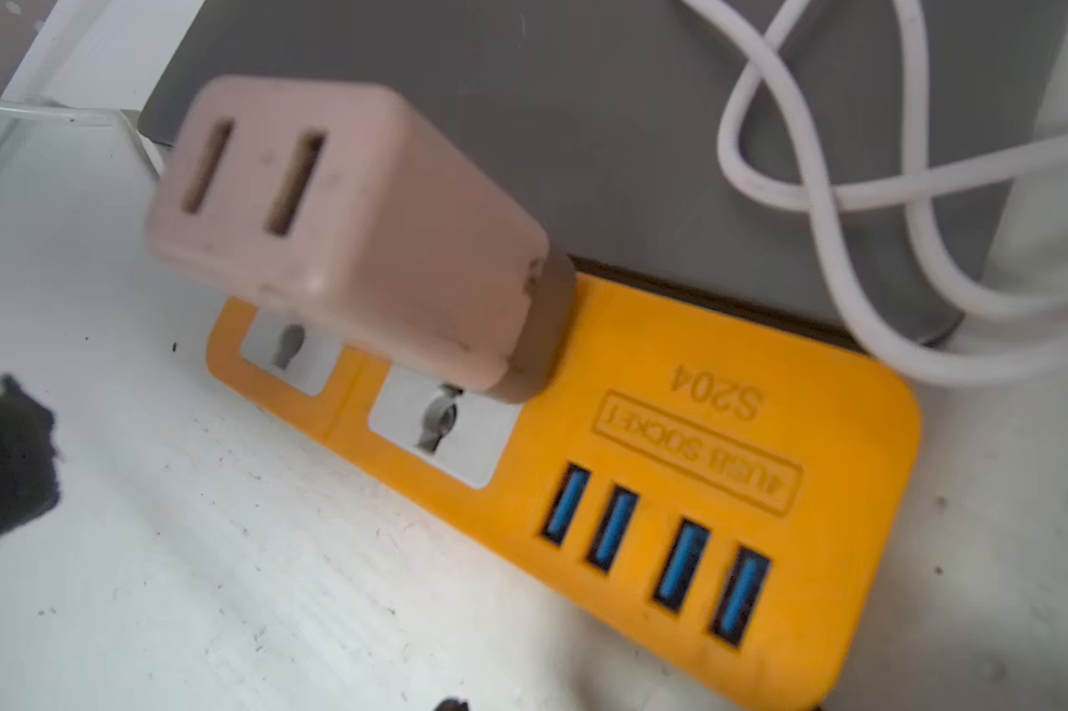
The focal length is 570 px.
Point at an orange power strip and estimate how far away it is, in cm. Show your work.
Location: (696, 486)
Endpoints: (495, 551), (652, 295)
Apparent size = √((652 − 495)² + (551 − 295)²) = 300 px
Physical size ≈ 5.1 cm
Depth = focal length × physical size / apparent size = 570 × 5.1 / 300 = 9.7 cm
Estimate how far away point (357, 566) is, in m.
0.141
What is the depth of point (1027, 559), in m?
0.091
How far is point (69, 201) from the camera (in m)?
0.256
